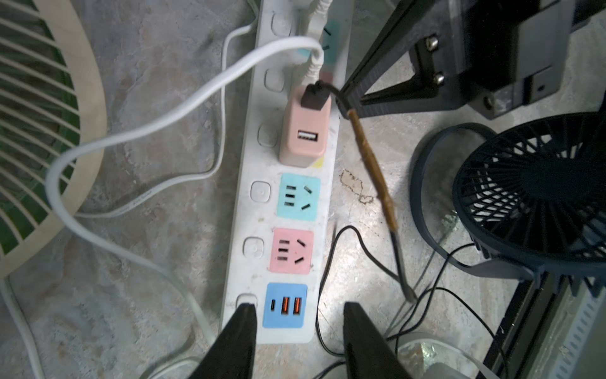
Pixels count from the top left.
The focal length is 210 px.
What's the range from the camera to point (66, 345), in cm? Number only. 16
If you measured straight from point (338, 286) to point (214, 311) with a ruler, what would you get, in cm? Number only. 12
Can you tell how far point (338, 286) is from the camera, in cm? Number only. 21
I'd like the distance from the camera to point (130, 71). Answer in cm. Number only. 17
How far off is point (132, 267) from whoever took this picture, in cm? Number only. 17
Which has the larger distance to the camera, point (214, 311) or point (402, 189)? point (402, 189)
